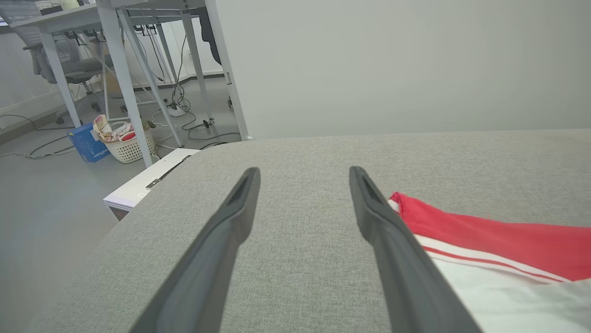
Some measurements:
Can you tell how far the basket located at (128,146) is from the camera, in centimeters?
125.5 cm

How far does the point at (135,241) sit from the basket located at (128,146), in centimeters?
123.5 cm

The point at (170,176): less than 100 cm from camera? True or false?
true

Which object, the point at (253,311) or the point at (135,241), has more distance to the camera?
the point at (135,241)

